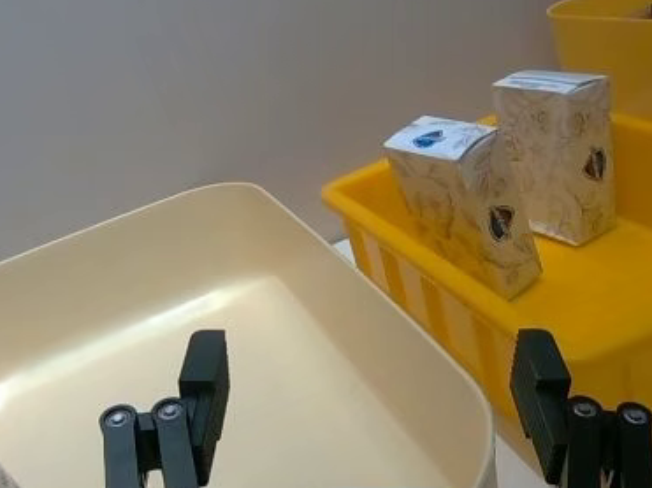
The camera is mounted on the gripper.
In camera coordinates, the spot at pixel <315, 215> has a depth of fifty-two centimetres.
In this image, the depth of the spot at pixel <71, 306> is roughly forty-six centimetres.
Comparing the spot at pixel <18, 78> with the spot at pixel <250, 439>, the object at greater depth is the spot at pixel <18, 78>.
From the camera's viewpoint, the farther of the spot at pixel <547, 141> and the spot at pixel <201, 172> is the spot at pixel <201, 172>.
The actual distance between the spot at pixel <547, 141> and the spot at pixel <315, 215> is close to nineteen centimetres.
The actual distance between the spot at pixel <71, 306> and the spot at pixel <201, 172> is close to twelve centimetres.
